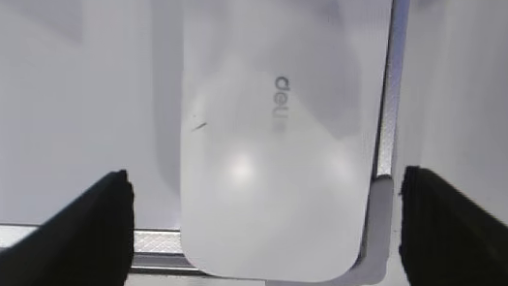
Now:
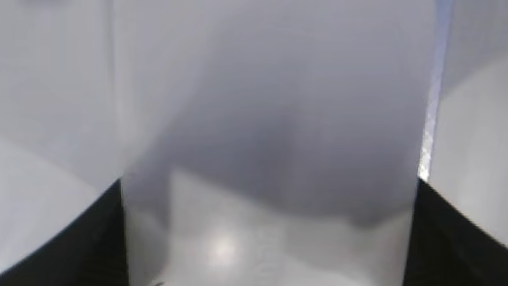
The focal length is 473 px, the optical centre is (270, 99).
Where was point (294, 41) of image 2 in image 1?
out of view
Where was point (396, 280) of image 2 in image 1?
[372, 134]
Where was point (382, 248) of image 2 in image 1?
[362, 106]
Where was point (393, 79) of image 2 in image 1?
out of view
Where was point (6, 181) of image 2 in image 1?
[79, 85]
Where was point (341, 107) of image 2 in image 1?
out of view
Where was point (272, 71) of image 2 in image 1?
out of view
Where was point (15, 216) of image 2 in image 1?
[83, 115]
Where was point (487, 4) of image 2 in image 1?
out of view
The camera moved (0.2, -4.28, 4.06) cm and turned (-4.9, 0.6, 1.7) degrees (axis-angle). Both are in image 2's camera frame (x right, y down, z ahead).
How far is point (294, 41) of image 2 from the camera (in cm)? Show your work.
In image 1: out of view, so can't triangulate
Depth ≈ 9.0 cm
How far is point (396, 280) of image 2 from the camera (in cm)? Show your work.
In image 1: (372, 134)
Lens distortion: small
With the camera's turn undone = (372, 134) rotated by (4.9, -0.6, -1.7) degrees = (367, 91)
Shift in y = 91 − 280 = -189 px
Pixels from centre = 91 − 99 = -8 px
Depth = (focal length × move down − pixels from centre × move ahead) / shift = (473 × (-4.28) − (-8) × 4.06) / (-189) = (-2024.44 − (-32.48)) / (-189) = -1991.96 / (-189) = 10.5 cm
